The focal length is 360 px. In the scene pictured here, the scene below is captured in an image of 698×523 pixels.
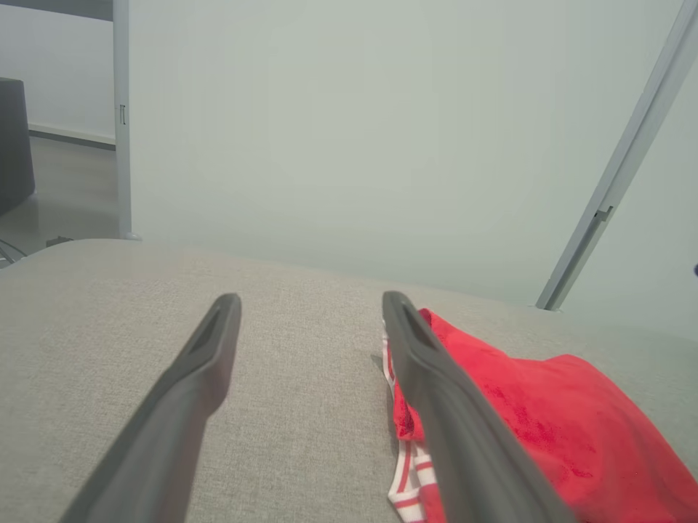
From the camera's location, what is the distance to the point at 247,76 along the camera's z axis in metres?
0.635

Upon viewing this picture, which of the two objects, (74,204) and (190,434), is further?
(74,204)

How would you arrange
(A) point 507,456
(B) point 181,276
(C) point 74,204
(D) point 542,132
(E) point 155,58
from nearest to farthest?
1. (A) point 507,456
2. (B) point 181,276
3. (E) point 155,58
4. (D) point 542,132
5. (C) point 74,204

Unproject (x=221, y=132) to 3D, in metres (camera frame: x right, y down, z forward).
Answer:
(-0.242, -0.246, 0.667)

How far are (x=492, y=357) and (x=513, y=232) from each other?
59.8 centimetres

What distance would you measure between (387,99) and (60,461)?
687 millimetres

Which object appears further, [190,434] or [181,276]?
[181,276]

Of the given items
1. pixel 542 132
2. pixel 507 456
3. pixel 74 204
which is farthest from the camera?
pixel 74 204

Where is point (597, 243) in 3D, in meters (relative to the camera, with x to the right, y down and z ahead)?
(0.553, -0.039, 0.832)

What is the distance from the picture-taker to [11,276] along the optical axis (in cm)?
32.0

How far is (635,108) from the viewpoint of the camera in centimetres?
72.3

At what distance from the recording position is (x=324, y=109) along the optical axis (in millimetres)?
670

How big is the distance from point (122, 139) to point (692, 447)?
905 mm

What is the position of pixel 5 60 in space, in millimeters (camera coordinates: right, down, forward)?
(-2296, -1361, 2143)

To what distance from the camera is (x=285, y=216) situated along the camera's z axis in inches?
29.18

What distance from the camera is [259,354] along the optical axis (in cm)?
29.4

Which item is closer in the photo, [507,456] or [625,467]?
[507,456]

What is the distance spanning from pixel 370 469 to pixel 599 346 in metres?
0.379

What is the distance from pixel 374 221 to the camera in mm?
762

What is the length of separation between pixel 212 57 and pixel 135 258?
41.7cm

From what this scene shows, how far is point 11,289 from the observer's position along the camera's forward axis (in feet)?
0.991

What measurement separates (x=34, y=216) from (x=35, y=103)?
1519mm

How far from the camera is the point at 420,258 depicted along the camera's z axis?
0.805m
